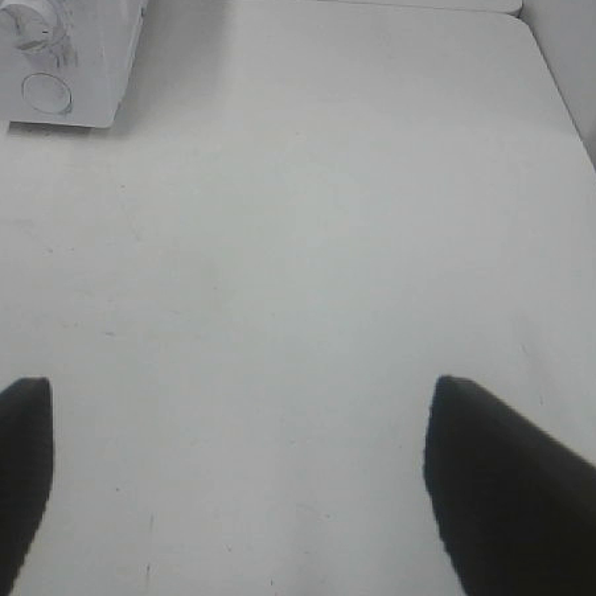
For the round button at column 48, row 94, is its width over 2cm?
Yes
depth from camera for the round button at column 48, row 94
Approx. 0.494m
